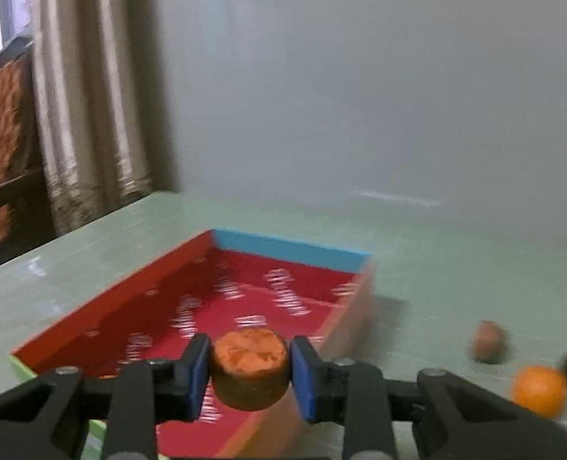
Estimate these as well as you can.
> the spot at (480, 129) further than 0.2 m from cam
yes
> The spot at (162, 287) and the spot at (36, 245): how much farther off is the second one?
about 0.452 m
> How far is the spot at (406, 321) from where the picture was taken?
about 0.342 m
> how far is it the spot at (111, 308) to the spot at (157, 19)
about 0.613 m
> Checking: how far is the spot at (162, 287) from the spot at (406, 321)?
about 0.213 m
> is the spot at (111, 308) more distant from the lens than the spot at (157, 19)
no
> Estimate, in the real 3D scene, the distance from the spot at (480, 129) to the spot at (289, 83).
about 0.287 m
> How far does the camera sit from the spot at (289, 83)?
about 0.602 m
